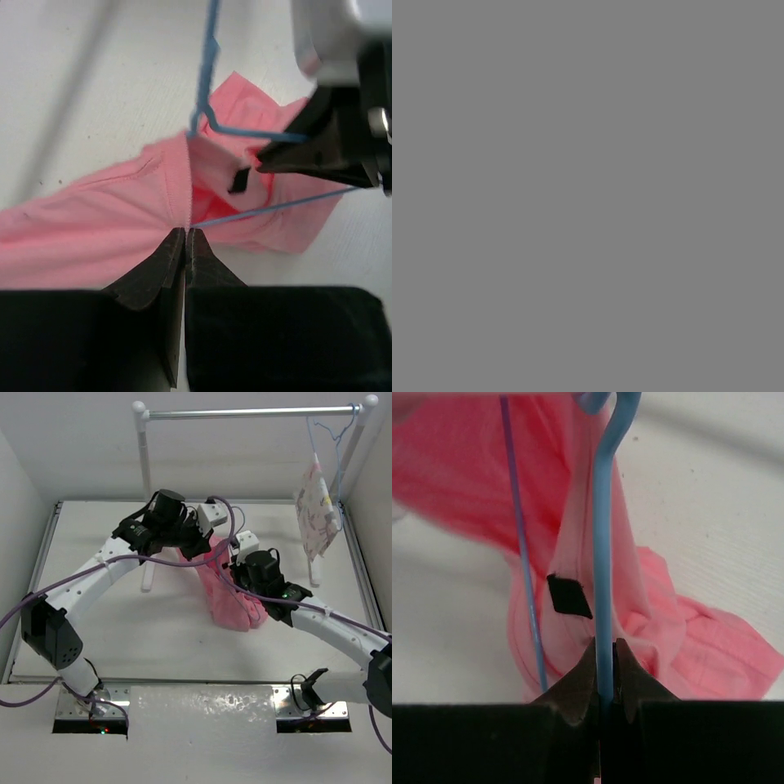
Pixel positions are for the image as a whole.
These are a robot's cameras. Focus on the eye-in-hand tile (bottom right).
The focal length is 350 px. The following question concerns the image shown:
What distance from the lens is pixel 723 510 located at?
1.120ft

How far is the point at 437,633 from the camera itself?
328 millimetres

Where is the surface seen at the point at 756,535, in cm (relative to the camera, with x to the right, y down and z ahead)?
(16.8, -5.3, 33.2)

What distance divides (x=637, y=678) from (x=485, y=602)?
262 millimetres

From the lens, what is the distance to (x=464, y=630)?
0.327 meters

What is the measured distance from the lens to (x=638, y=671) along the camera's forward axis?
0.332 ft

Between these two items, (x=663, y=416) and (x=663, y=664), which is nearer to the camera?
(x=663, y=664)

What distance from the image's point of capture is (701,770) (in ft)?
0.096

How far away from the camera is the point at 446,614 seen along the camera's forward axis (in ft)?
1.089

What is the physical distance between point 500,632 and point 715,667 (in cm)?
19.7

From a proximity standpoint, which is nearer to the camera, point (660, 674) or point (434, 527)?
point (660, 674)

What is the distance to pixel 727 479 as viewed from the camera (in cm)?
35.0

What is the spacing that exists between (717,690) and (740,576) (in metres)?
0.112

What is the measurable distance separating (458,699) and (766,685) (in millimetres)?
273

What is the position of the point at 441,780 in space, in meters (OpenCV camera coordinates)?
(-0.013, 0.017, 0.030)

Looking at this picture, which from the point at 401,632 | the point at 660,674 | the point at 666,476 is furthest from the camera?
the point at 666,476

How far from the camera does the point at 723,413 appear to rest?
37.1cm
